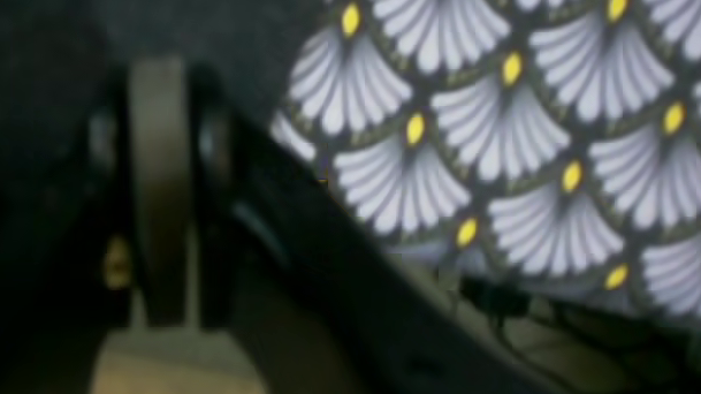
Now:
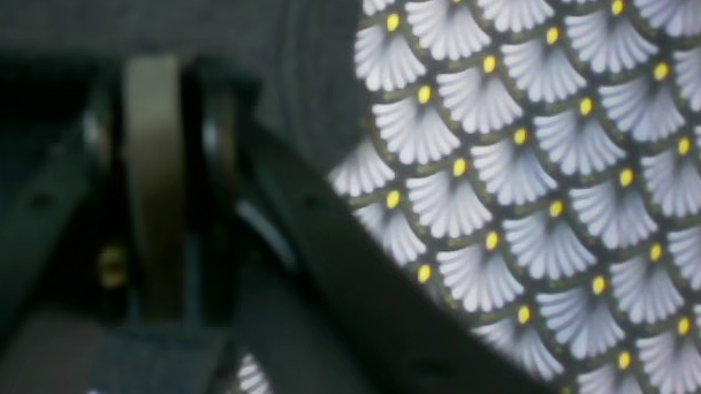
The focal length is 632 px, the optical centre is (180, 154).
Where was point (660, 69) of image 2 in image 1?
out of view
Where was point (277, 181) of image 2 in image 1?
on the gripper
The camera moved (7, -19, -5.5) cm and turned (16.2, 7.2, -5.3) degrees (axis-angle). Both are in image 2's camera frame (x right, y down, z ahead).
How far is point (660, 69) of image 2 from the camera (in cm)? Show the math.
Same point in image 1: out of view, so can't triangulate
Estimated depth ≈ 23.2 cm
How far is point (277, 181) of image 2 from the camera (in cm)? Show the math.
Same point in image 1: it moves with the camera, so can't triangulate
Estimated depth ≈ 8.6 cm
